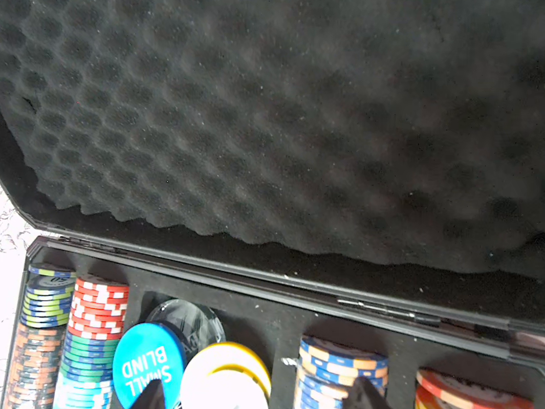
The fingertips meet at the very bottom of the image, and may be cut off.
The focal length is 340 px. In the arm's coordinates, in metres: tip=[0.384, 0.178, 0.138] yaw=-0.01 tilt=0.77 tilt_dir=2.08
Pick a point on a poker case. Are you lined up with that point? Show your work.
Poker case: pixel (454, 322)
Where the gripper would land if lowered vertically: (319, 355)
Gap right in the picture ≈ 0.053 m
Gap up in the picture ≈ 0.014 m
Picture right, in the arm's axes = (cos(yaw), sin(yaw)) = (cos(-0.01), sin(-0.01)) = (1.000, -0.010)
Picture up, in the arm's axes = (-sin(yaw), cos(yaw)) = (0.010, 1.000)
Move = gap right × picture right + gap up × picture up = 0.053 × (1.000, -0.010) + 0.014 × (0.010, 1.000) = (0.053, 0.013) m
Goal = tip + move = (0.384, 0.178) + (0.053, 0.013) = (0.437, 0.191) m
Distance to move = √(0.053² + 0.013²) = 0.055 m
Lined up (within 0.02 m)? 0.055 ≥ 0.02, so no
